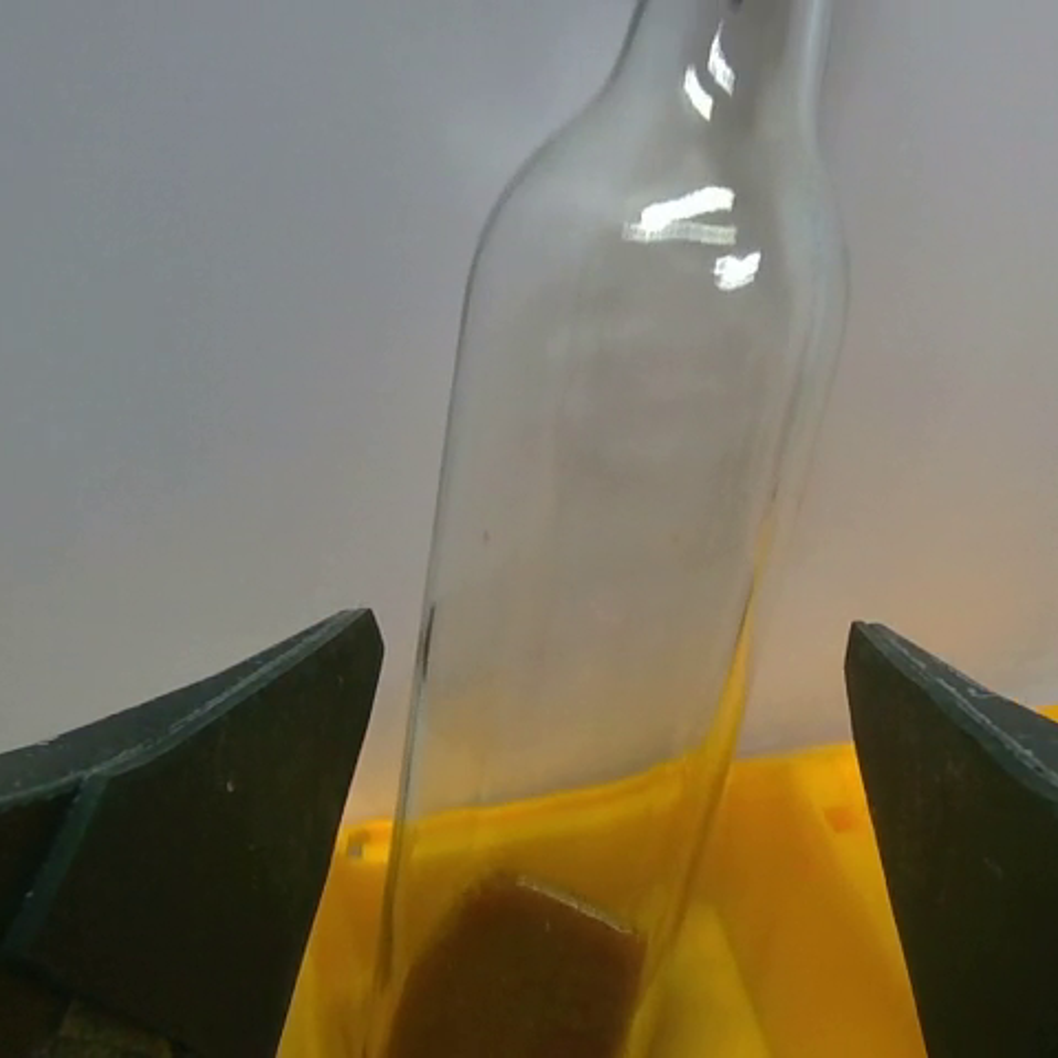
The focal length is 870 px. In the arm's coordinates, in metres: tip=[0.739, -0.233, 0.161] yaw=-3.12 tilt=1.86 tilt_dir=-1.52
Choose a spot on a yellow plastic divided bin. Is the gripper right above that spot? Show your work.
Yellow plastic divided bin: pixel (787, 968)
Going straight down, the gripper lands at: (579, 915)
Error right in the image ≈ 0.049 m
Error up in the image ≈ -0.005 m
Image right, in the arm's axes = (cos(yaw), sin(yaw)) = (cos(-3.12), sin(-3.12)) = (-1.000, -0.022)
Image up, in the arm's axes = (-sin(yaw), cos(yaw)) = (0.022, -1.000)
Move = error right × image right + error up × image up = 0.049 × (-1.000, -0.022) + (-0.005) × (0.022, -1.000) = (-0.049, 0.004) m
New position = tip + move = (0.739, -0.233) + (-0.049, 0.004) = (0.690, -0.229) m
Distance to move = √((-0.049)² + 0.004²) = 0.049 m
Lined up (within 0.02 m)? 0.049 ≥ 0.02, so no
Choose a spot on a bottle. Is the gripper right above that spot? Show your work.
Bottle: pixel (655, 314)
Going straight down, the gripper lands at: (579, 915)
Error right in the image ≈ 0.003 m
Error up in the image ≈ 0.053 m
Image right, in the arm's axes = (cos(yaw), sin(yaw)) = (cos(-3.12), sin(-3.12)) = (-1.000, -0.022)
Image up, in the arm's axes = (-sin(yaw), cos(yaw)) = (0.022, -1.000)
Move = error right × image right + error up × image up = 0.003 × (-1.000, -0.022) + 0.053 × (0.022, -1.000) = (-0.002, -0.053) m
New position = tip + move = (0.739, -0.233) + (-0.002, -0.053) = (0.737, -0.286) m
Distance to move = √((-0.002)² + (-0.053)²) = 0.053 m
Lined up (within 0.02 m)? 0.053 ≥ 0.02, so no
